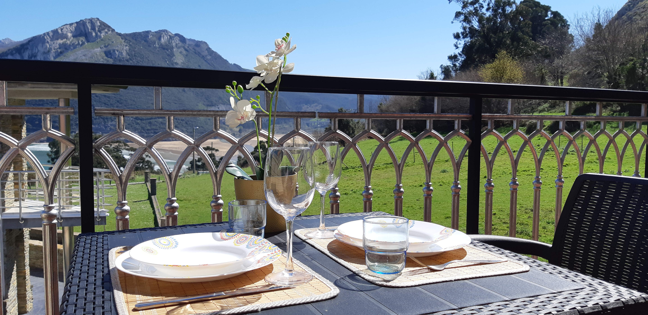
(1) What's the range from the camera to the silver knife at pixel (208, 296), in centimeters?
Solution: ~68.4 centimeters.
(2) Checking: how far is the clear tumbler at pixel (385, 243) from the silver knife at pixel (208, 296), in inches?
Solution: ~10.4 inches.
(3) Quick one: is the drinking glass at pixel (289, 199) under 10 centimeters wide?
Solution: Yes.
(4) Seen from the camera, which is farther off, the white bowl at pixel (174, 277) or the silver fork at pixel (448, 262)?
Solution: The silver fork.
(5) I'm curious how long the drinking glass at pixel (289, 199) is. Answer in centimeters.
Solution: ~20.9 centimeters.
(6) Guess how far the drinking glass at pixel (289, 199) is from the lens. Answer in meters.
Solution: ~0.786 meters.
